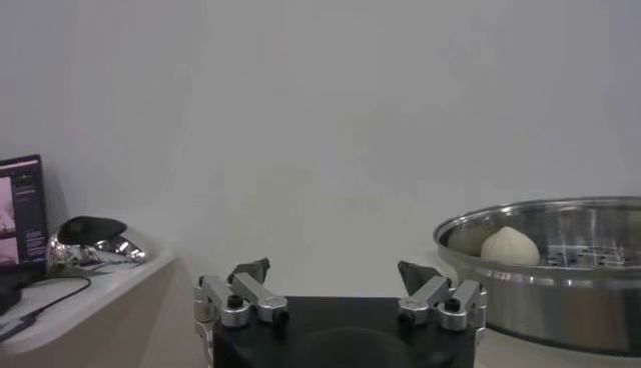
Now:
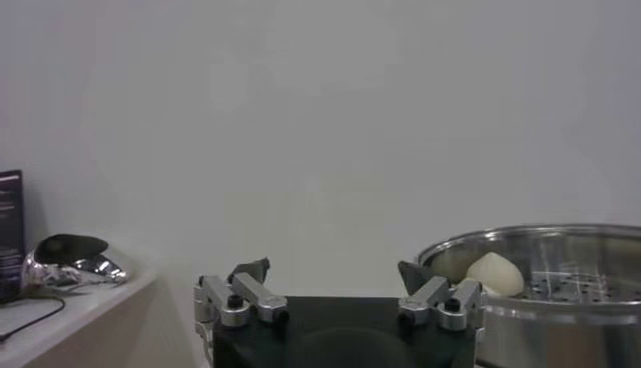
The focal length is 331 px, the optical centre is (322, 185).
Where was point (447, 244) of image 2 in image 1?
[463, 219]
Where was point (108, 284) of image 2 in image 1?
[129, 264]
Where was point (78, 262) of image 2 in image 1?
[99, 243]
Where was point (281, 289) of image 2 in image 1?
[296, 267]
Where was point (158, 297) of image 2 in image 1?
[176, 276]
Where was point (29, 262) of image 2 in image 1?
[53, 244]
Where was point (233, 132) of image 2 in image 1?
[245, 112]
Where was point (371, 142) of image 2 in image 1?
[383, 120]
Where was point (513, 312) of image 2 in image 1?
[531, 279]
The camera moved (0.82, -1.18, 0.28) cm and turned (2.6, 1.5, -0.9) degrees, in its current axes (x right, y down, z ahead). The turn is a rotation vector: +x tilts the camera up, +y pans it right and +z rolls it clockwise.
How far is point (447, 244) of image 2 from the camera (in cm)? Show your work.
Match in image 1: (463, 219)
Lens distortion: small
Without the rotation = (463, 219) rotated by (-2.6, -1.5, 0.9) degrees = (453, 236)
Disparity in y = 236 - 244 = -8 px, too small to triangulate
Depth ≈ 49.5 cm
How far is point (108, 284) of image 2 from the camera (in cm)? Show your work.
Match in image 1: (129, 264)
Lens distortion: small
Without the rotation = (129, 264) rotated by (-2.6, -1.5, 0.9) degrees = (113, 278)
Disparity in y = 278 - 284 = -6 px, too small to triangulate
Depth ≈ 61.8 cm
